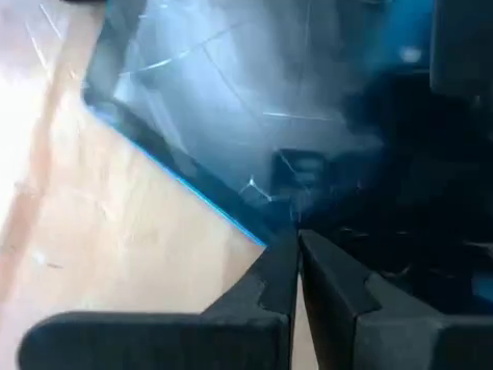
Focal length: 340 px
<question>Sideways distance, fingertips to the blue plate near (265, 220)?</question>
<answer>left by 10 mm</answer>
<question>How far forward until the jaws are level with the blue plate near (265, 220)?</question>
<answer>around 22 mm</answer>
